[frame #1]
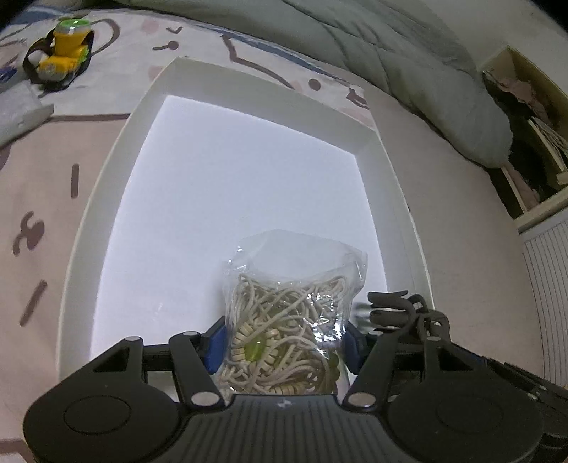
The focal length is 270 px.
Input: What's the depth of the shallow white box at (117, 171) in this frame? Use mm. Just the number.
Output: 153
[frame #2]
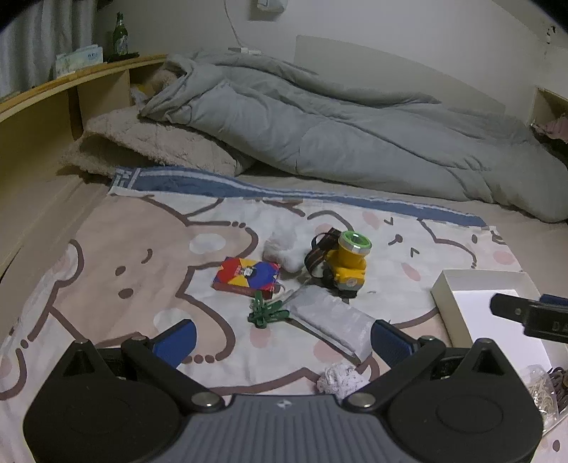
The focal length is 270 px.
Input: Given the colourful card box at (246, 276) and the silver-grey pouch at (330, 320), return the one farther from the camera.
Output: colourful card box
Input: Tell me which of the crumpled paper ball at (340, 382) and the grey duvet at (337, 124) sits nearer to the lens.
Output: crumpled paper ball
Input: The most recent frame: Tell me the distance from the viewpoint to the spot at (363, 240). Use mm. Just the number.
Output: 388
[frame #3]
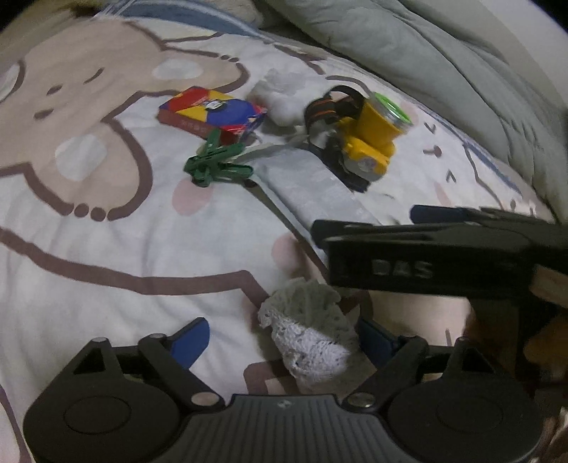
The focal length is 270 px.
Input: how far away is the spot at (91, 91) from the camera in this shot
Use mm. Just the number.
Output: 188
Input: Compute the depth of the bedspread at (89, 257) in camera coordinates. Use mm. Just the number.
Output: 140
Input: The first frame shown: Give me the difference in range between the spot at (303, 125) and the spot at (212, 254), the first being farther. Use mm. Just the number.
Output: 110
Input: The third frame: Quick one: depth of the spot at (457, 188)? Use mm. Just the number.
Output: 316
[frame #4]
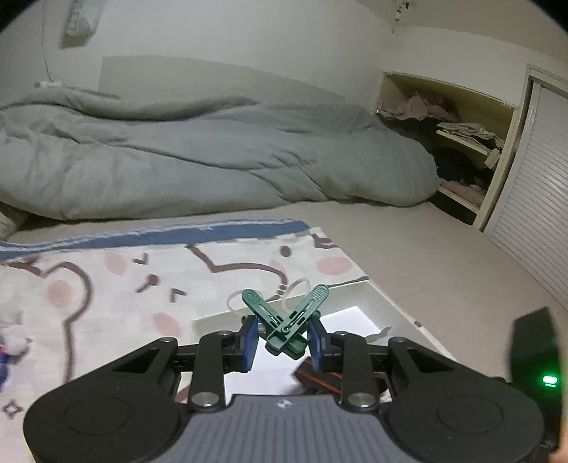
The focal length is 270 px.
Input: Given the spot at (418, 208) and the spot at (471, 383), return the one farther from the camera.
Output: spot at (418, 208)
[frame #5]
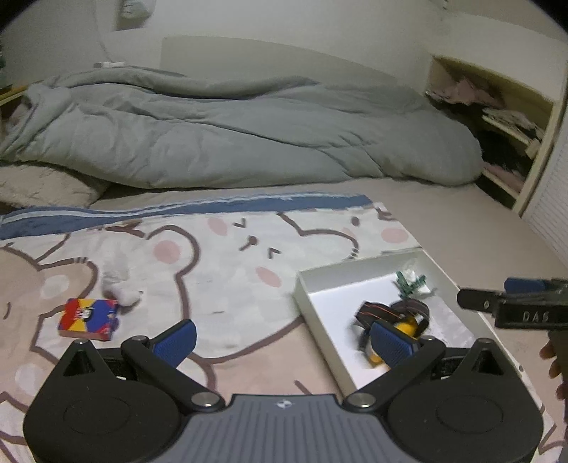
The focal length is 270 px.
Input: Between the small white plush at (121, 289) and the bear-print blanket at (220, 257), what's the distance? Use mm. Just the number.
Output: 171
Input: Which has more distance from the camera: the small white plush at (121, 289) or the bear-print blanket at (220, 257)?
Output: bear-print blanket
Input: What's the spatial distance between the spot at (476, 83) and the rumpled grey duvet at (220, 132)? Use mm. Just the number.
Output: 1504
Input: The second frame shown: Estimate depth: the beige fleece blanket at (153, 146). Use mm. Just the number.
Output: 508
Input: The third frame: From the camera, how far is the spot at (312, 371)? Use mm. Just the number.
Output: 125
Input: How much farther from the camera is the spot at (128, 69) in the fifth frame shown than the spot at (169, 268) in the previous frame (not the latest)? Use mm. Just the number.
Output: 184
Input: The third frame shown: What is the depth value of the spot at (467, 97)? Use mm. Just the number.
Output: 410
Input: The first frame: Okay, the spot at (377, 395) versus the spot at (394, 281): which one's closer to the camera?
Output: spot at (377, 395)
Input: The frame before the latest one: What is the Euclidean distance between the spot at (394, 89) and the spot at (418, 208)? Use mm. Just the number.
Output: 855
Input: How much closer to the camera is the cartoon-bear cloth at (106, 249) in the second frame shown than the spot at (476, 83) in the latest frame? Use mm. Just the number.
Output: 581
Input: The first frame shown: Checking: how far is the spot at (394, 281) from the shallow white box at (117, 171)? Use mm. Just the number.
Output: 271
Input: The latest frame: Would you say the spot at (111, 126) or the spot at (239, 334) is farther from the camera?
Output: spot at (111, 126)
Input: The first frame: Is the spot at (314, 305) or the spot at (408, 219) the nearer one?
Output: spot at (314, 305)
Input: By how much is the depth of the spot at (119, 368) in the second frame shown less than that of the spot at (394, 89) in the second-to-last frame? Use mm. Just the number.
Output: 1186
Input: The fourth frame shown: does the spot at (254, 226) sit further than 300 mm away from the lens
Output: Yes.
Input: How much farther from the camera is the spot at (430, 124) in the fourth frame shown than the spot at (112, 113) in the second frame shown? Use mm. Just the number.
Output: 593
